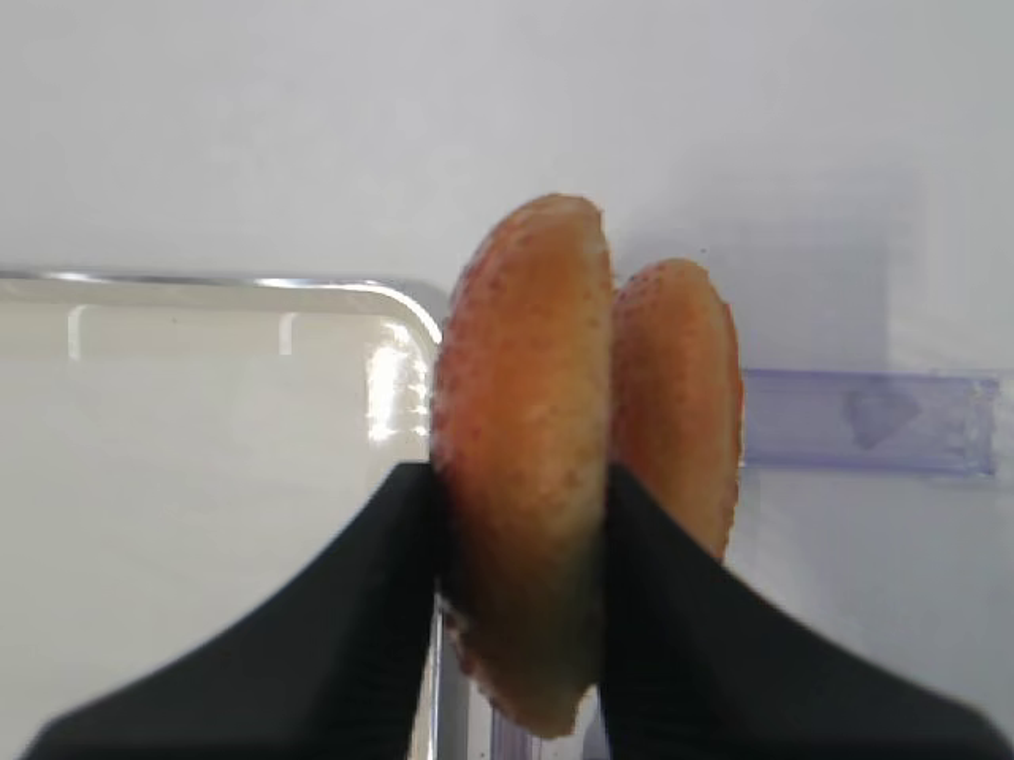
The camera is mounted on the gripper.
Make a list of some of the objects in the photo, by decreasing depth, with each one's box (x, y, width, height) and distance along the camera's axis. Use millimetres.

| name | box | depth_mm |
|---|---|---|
| white tray | [0, 274, 439, 483] | 285 |
| clear purple plastic strip | [743, 369, 258, 108] | 263 |

